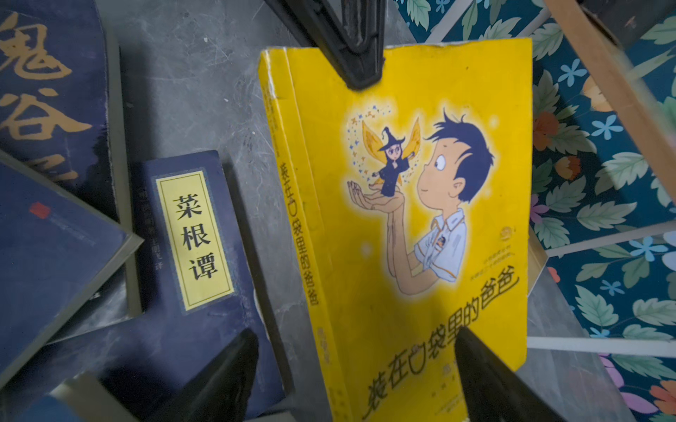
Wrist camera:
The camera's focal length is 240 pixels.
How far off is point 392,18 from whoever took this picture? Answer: approximately 0.471 metres
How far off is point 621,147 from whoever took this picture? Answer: approximately 0.358 metres
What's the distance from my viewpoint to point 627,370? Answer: approximately 0.438 metres
